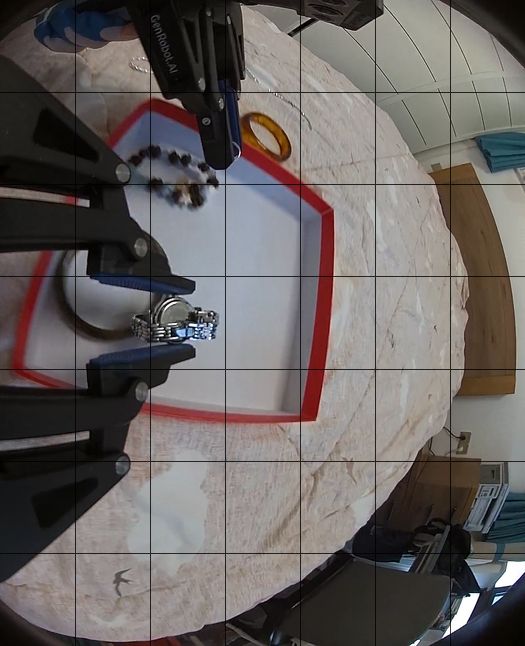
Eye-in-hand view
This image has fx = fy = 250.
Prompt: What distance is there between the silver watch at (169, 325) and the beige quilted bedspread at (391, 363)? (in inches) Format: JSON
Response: {"estimate_in": 16.3}

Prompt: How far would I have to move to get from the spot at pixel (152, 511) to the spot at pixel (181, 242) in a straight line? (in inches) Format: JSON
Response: {"estimate_in": 7.5}

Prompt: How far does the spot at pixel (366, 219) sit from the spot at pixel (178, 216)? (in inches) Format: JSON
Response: {"estimate_in": 13.8}

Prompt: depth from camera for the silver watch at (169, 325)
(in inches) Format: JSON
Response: {"estimate_in": 4.6}

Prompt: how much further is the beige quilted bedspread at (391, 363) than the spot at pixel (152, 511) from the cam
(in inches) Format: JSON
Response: {"estimate_in": 11.0}

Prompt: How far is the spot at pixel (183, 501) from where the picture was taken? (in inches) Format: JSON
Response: {"estimate_in": 5.3}

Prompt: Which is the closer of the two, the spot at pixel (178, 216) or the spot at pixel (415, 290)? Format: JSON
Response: {"estimate": "spot at pixel (178, 216)"}

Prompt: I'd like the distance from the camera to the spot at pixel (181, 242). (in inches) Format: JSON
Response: {"estimate_in": 6.7}

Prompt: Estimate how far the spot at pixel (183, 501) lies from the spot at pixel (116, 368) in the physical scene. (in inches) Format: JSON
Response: {"estimate_in": 5.1}

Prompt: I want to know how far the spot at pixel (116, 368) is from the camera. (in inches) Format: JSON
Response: {"estimate_in": 2.7}

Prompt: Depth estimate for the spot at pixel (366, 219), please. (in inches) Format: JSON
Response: {"estimate_in": 15.1}

